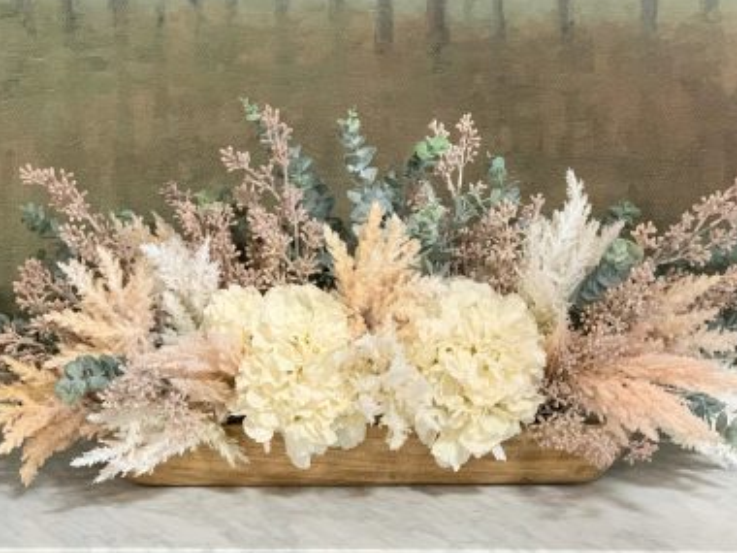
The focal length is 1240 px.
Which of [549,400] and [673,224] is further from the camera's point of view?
[673,224]

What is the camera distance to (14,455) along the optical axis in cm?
143

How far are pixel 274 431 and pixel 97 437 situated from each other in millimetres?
198

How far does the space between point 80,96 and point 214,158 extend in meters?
0.19

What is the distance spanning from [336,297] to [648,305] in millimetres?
321

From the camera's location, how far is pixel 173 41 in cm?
155

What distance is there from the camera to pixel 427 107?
5.07 feet

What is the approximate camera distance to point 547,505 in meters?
1.24

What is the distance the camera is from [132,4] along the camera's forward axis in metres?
1.55

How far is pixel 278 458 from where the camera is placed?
129cm

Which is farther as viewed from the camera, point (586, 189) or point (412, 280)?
point (586, 189)

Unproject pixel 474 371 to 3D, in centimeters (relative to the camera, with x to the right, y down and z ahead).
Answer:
(10, 9, 120)

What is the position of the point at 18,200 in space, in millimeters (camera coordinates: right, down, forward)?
(-447, -97, 1592)

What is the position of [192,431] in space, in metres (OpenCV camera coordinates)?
(-0.17, 0.15, 1.24)

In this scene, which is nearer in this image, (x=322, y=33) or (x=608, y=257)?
(x=608, y=257)

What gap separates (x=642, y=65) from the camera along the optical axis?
60.0 inches

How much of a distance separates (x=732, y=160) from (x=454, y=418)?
0.56m

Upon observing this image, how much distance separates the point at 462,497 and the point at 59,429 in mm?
420

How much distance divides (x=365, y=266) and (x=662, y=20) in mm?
544

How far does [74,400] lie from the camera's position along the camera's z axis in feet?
4.09

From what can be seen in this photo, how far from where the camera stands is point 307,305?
4.10 feet
